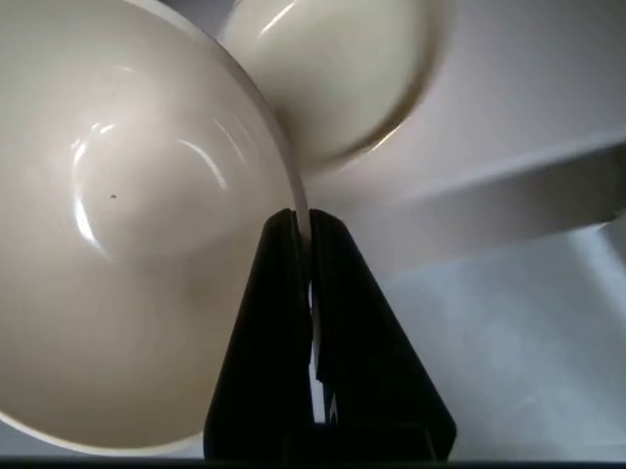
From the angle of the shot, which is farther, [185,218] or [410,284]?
[410,284]

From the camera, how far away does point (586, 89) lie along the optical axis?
0.22 metres

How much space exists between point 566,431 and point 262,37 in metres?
0.56

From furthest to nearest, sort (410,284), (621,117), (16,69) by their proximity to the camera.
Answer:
(410,284) → (621,117) → (16,69)

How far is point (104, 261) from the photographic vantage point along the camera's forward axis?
182mm

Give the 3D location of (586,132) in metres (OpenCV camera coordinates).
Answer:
(0.131, -0.049, 0.217)

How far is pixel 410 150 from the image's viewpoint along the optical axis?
249mm

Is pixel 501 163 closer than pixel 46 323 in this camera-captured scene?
No

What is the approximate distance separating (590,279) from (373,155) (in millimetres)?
428

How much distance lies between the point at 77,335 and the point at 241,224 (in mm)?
81

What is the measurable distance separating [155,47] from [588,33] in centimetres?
21.1

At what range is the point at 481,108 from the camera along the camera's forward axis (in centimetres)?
23.8

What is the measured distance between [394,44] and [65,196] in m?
0.20

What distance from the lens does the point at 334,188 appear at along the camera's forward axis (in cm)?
26.3

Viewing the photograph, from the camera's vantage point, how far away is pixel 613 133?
0.21m

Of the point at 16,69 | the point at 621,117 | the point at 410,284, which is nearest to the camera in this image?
the point at 16,69

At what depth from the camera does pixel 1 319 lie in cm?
15.3

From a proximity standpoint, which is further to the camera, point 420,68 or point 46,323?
point 420,68

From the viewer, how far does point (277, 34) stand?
0.954 ft

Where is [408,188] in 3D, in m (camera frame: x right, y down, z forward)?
(0.053, -0.026, 0.245)

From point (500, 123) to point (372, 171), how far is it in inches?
2.77

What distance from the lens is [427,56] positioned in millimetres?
254

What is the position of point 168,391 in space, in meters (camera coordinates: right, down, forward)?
(-0.053, 0.057, 0.151)
